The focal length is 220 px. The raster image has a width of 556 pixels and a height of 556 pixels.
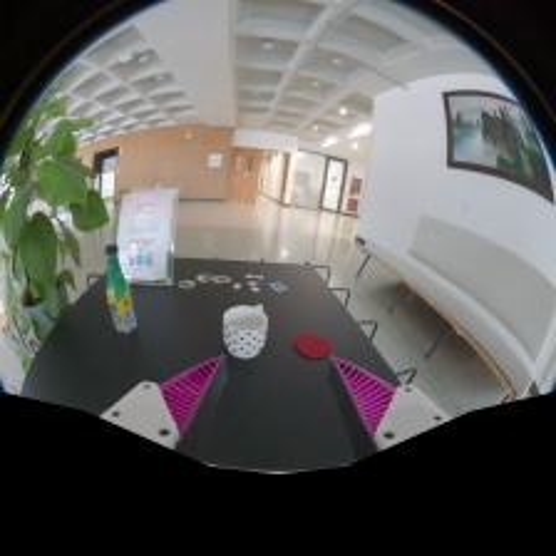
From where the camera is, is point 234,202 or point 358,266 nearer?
point 358,266

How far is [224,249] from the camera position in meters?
2.43

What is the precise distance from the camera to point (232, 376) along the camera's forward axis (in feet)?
1.24

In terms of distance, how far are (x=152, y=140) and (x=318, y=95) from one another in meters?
5.84

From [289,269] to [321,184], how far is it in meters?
7.37

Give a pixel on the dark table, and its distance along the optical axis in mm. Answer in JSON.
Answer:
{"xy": [150, 348], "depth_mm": 388}

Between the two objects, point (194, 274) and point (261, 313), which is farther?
point (194, 274)

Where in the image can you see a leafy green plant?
[38,212]

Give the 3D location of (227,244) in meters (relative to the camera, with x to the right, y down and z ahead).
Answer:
(-0.630, -0.406, 2.610)

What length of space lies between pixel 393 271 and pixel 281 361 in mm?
1419

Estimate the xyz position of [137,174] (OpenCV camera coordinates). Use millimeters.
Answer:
(-5057, -3685, 5909)

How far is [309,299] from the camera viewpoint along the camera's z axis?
71.2 centimetres

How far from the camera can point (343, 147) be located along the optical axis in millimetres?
6309

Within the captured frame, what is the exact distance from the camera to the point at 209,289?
0.68 m

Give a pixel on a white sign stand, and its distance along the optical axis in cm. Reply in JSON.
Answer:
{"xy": [150, 237], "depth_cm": 62.5}

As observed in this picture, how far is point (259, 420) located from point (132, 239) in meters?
0.67

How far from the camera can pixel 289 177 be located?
279.84 inches

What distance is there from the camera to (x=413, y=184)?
2195mm

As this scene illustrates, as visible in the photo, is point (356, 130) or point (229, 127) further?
point (229, 127)

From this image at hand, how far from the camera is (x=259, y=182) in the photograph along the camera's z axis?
719.9 cm
